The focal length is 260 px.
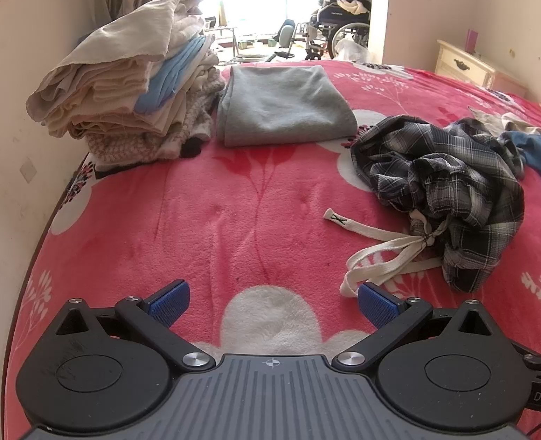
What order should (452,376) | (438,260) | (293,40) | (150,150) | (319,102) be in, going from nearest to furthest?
(452,376), (438,260), (150,150), (319,102), (293,40)

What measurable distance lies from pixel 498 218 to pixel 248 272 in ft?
0.89

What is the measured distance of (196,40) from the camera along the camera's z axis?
0.38 meters

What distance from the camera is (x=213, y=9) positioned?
1.53 m

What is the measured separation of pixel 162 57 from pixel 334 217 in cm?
27.4

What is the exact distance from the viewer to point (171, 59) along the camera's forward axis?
0.32m

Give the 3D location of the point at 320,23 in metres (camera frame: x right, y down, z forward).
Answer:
(0.392, -1.578, 1.638)

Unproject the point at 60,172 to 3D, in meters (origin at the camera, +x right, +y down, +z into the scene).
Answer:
(-1.039, -0.233, 0.967)

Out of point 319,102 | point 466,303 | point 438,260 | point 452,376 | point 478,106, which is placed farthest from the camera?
point 478,106

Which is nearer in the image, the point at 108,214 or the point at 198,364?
the point at 198,364

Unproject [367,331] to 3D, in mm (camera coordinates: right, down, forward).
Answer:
(87, 100, 210)

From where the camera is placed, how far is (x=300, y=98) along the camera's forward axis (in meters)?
0.44

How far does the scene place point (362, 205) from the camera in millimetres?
305

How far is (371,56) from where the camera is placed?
4.999ft

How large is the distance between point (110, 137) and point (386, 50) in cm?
173.0

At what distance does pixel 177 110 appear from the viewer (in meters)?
0.36

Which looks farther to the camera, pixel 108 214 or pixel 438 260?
pixel 108 214

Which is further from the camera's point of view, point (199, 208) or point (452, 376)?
point (199, 208)

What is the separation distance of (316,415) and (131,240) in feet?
0.99

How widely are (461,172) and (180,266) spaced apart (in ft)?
0.99

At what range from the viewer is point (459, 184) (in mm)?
199

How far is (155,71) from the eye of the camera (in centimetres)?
29.2

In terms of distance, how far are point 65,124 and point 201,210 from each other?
0.769ft
